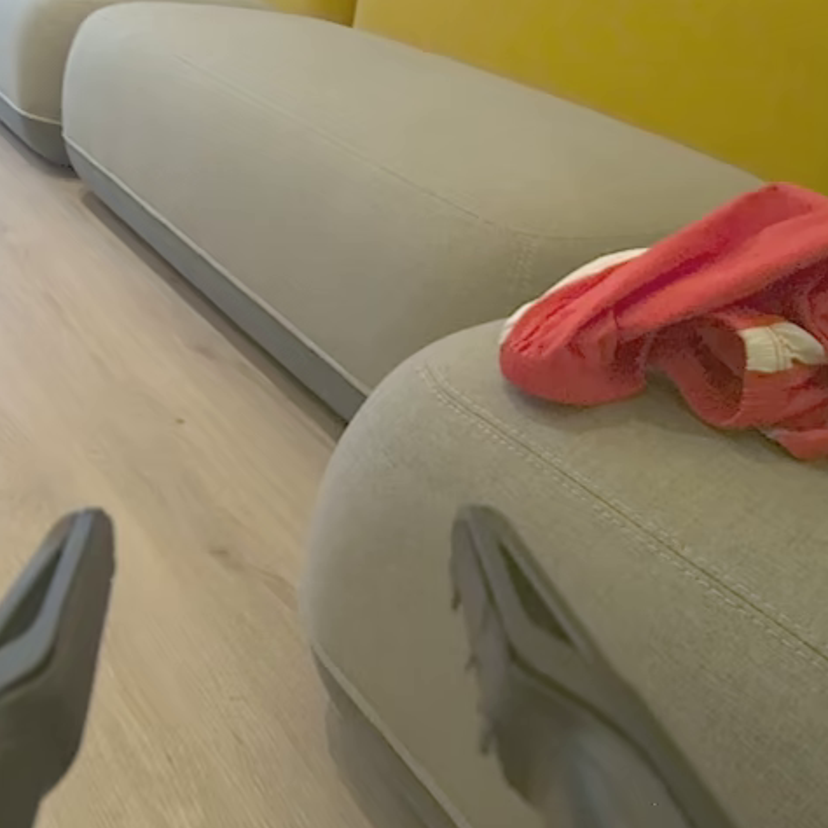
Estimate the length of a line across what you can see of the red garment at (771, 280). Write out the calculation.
Physical size ≈ 12.0 cm
Edges: (737, 427), (794, 187)
Size in the image = √((794 - 737)² + (427 - 187)²) = 247 px
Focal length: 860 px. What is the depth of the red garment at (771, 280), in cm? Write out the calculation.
Distance from the camera = focal length × physical size / size in the image = 860 × 12.0 / 247 = 41.8 cm
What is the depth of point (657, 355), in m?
0.45
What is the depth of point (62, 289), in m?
1.30
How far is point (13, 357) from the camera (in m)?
1.12
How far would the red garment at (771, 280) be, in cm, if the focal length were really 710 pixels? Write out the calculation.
Distance from the camera = focal length × physical size / size in the image = 710 × 12.0 / 247 = 34.5 cm
